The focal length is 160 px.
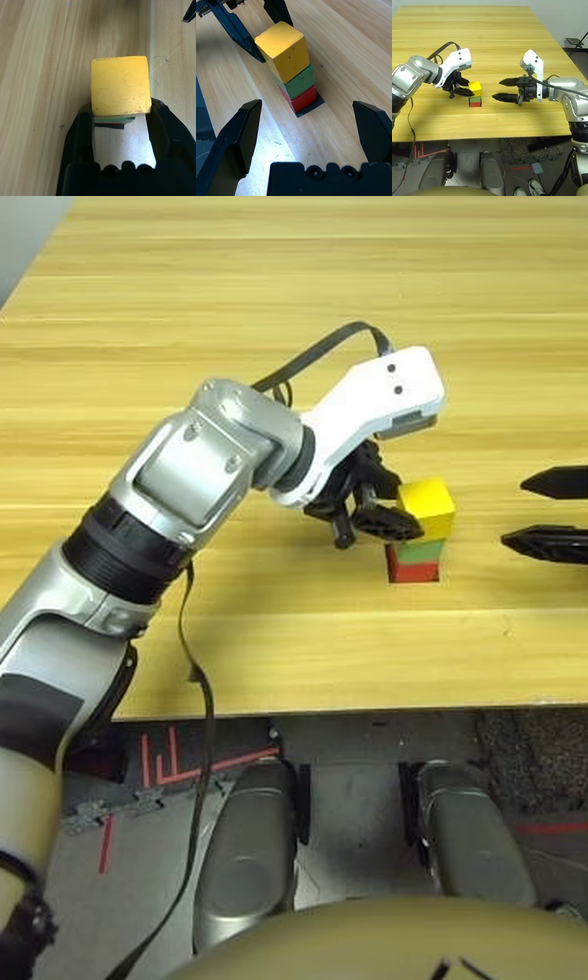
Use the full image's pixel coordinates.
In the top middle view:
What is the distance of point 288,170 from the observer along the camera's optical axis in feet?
0.198

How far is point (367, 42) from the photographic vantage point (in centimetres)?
29.5

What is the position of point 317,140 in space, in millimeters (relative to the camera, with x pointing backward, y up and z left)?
(-226, -60, -34)

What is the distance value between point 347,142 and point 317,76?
11.7 cm

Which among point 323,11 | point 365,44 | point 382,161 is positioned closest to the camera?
point 382,161

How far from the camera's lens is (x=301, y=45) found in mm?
161

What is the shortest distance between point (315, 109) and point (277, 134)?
0.229 feet

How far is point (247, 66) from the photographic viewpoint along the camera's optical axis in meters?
0.312

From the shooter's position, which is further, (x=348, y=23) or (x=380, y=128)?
(x=348, y=23)

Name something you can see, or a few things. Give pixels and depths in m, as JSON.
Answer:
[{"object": "red block", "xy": [303, 99], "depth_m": 0.233}]

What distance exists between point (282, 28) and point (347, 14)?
0.232 meters

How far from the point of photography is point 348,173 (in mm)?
62

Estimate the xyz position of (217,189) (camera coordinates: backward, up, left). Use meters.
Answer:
(-0.066, -0.038, 0.031)

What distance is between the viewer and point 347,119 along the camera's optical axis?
234mm

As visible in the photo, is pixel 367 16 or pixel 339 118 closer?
pixel 339 118

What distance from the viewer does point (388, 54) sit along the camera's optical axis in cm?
27.4

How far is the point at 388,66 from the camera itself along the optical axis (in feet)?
0.865

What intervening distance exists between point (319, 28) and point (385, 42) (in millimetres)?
128
